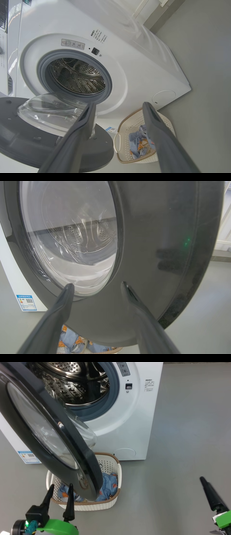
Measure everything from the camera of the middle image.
Roughly how far is the blue label sticker at x=26, y=302 from the spot at pixel x=15, y=295 in the actual scene?
2 in
depth from camera for the blue label sticker at x=26, y=302
19 in
Can you estimate how far the spot at pixel x=33, y=320 is from the spot at pixel x=65, y=333?
9 in
For this photo, is the spot at pixel x=222, y=247 or the spot at pixel x=229, y=347 closer to the camera?
the spot at pixel x=229, y=347
how far is it the spot at pixel x=30, y=302 to the spot at pixel x=228, y=214
76 in
Which object, the spot at pixel x=33, y=320 or the spot at pixel x=228, y=214, has more distance to the camera?
the spot at pixel x=228, y=214
